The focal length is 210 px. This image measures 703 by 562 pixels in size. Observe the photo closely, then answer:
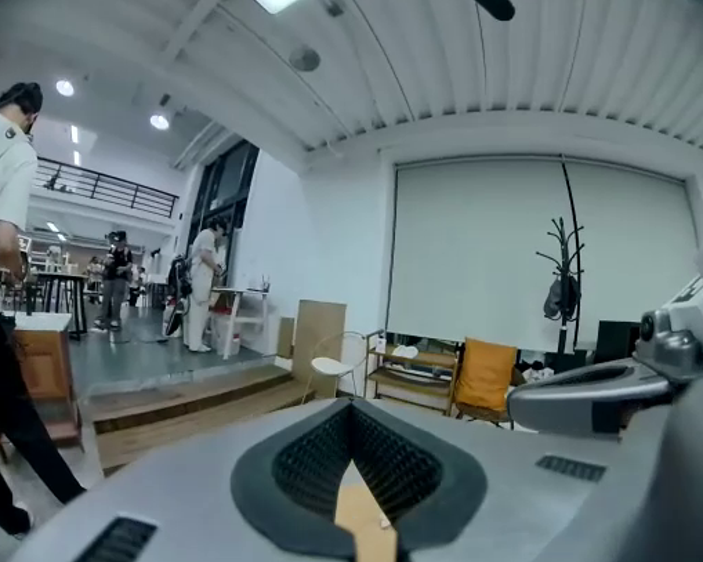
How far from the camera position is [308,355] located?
211.8cm

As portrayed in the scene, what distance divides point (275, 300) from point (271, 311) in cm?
15.6

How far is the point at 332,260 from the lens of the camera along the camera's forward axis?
2.22 meters

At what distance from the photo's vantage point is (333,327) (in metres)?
2.06

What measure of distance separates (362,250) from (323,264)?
1.537 feet

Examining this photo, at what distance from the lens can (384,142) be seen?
196.5cm

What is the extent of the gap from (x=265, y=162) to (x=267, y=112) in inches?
54.72

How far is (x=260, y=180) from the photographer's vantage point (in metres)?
3.11

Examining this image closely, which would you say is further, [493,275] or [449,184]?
[449,184]

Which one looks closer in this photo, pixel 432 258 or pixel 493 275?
pixel 493 275

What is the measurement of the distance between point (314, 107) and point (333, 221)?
4.009 feet

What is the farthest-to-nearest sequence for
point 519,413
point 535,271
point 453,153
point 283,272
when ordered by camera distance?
point 283,272
point 453,153
point 535,271
point 519,413

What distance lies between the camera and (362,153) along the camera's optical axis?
2206mm

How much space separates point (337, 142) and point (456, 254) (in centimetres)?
185.1

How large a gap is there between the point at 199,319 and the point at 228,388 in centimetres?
94.8

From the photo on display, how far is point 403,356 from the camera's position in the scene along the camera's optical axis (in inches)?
54.99

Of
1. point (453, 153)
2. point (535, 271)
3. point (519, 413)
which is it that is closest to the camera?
point (519, 413)

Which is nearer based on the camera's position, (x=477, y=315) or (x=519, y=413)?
(x=519, y=413)

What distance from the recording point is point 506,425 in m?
1.22

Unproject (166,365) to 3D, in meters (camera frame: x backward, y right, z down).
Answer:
(-1.438, -1.688, 0.733)

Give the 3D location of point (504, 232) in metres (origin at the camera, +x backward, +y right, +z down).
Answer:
(-1.620, 1.358, -0.452)

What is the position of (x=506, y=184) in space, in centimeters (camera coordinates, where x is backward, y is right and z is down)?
(-164.9, 144.9, -93.9)

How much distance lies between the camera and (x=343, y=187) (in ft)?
7.50
